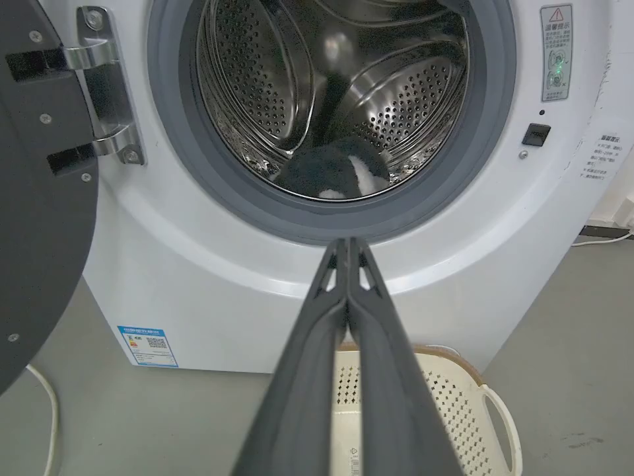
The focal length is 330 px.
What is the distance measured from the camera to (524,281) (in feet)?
1.306

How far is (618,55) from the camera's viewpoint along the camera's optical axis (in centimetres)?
23.1

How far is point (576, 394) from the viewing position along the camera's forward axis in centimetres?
57.7

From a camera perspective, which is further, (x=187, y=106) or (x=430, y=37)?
(x=430, y=37)

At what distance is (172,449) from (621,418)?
2.608ft

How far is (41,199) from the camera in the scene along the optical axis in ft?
0.921

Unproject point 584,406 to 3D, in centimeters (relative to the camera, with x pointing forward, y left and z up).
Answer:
(55.7, -51.0, -32.8)

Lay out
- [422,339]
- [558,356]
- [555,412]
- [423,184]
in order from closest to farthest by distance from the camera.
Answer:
[423,184]
[422,339]
[555,412]
[558,356]

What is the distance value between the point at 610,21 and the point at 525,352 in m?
0.639

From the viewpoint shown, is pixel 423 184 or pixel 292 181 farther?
pixel 292 181

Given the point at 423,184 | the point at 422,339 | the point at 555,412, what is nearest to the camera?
the point at 423,184

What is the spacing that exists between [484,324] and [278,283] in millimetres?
305

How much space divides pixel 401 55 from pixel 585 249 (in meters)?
0.849

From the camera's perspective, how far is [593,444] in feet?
1.659

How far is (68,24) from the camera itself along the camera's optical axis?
27.4 cm

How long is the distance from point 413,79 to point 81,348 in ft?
2.693

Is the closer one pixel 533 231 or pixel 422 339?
pixel 533 231

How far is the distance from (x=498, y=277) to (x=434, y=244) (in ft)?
0.319

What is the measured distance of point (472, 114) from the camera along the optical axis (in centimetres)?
30.9

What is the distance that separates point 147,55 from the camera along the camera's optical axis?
0.292 meters

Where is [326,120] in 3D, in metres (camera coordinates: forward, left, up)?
(0.689, -0.018, 0.252)

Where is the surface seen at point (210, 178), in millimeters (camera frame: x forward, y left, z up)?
(362, 115, 64)

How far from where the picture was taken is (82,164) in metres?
0.300
